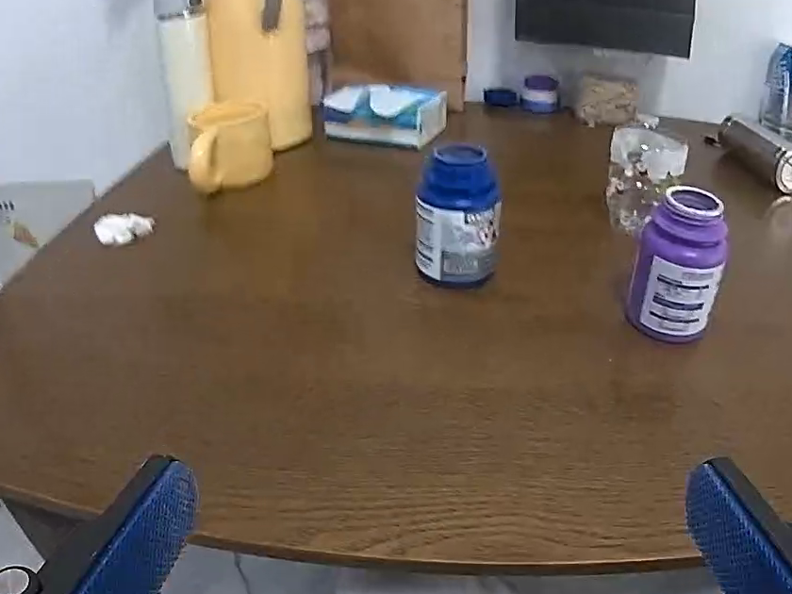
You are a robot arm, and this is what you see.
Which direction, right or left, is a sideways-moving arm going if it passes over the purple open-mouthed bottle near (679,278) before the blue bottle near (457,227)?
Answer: left
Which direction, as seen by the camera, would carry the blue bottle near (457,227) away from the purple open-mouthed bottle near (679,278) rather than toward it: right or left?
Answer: left
